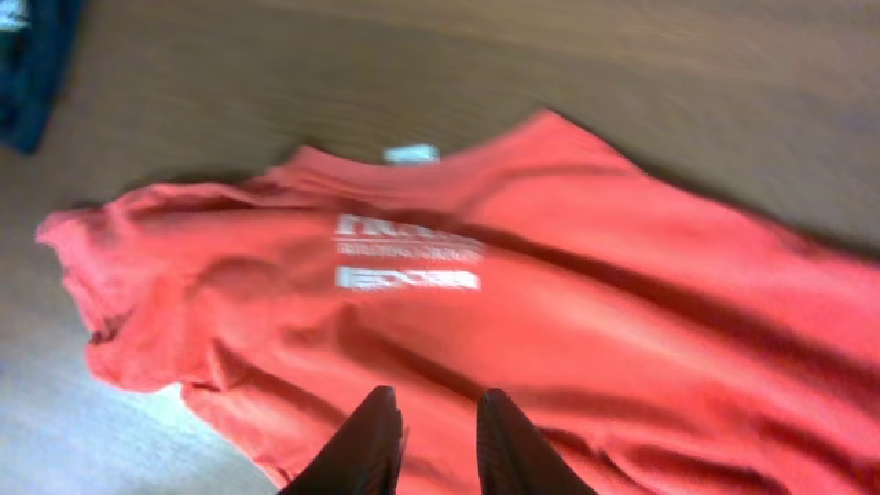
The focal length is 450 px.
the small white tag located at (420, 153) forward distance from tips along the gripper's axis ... 24.3 centimetres
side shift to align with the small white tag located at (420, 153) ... Left: 1.3 centimetres
